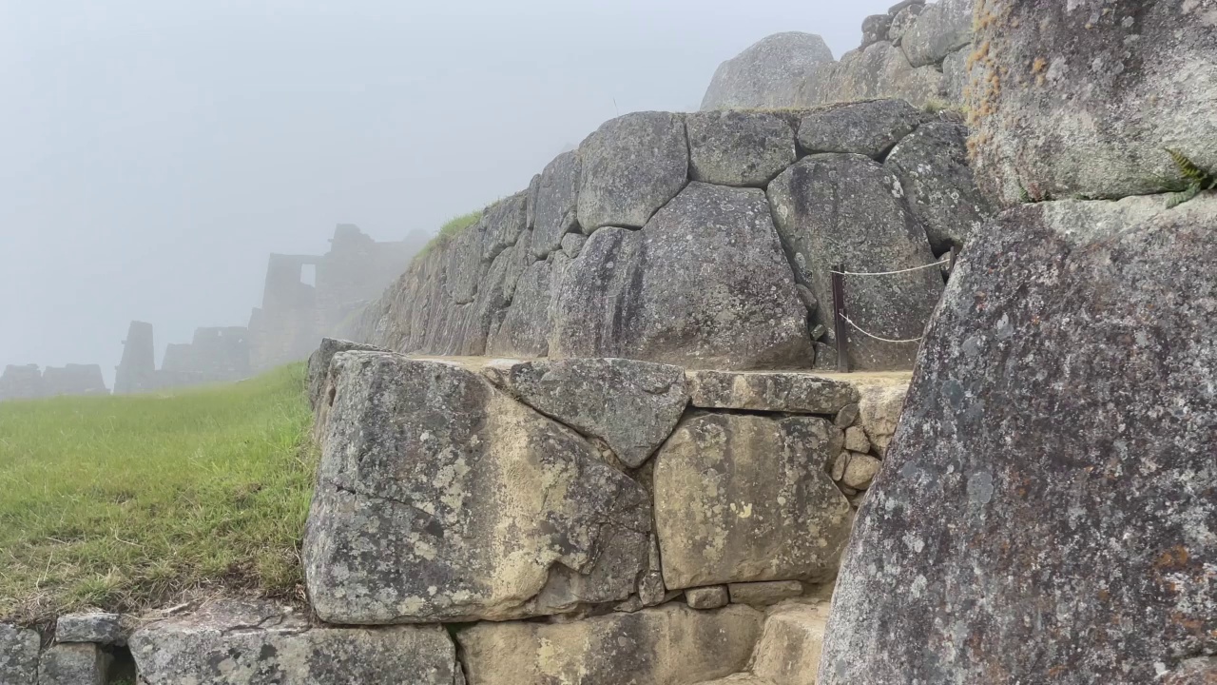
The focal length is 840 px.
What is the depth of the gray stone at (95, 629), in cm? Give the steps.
Edge pixels: (55, 629), (126, 633)
Actual size ≈ 30.7 cm
Size in pixels = √((126 − 55)² + (633 − 629)²) = 71 px
Distance from the camera = focal length × actual size / size in pixels = 840 × 30.7 / 71 = 363.2 cm
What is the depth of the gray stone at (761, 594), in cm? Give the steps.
Edge pixels: (728, 595), (803, 592)
Actual size ≈ 38.4 cm
Size in pixels = √((803 − 728)² + (595 − 592)²) = 75 px
Distance from the camera = focal length × actual size / size in pixels = 840 × 38.4 / 75 = 430.1 cm
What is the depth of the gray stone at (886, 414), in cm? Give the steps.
Edge pixels: (903, 381), (881, 457)
Actual size ≈ 41.9 cm
Size in pixels = √((903 − 881)² + (457 − 381)²) = 79 px
Distance from the camera = focal length × actual size / size in pixels = 840 × 41.9 / 79 = 445.5 cm
